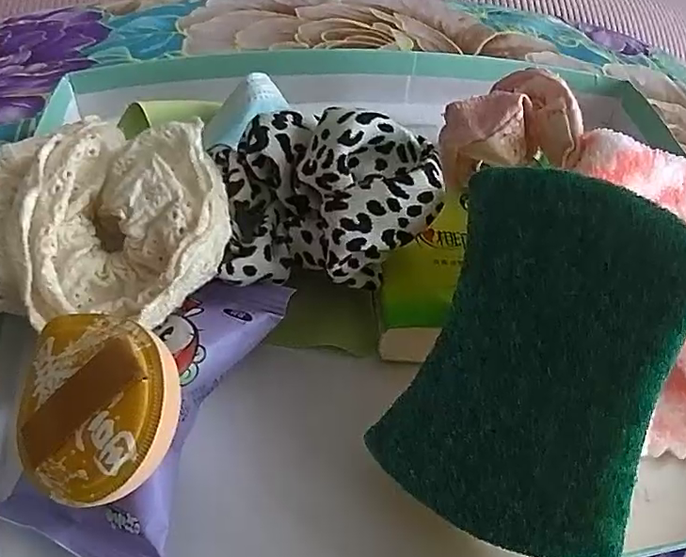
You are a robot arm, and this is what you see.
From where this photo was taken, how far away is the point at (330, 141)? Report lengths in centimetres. 16.5 centimetres.
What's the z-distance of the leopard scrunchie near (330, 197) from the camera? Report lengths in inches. 6.3 inches.
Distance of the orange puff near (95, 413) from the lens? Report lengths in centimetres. 12.4 centimetres.
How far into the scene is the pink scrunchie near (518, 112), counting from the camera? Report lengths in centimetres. 18.1 centimetres.
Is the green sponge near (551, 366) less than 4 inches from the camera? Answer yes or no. No.
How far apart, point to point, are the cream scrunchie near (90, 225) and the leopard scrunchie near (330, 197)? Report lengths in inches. 2.9 inches.
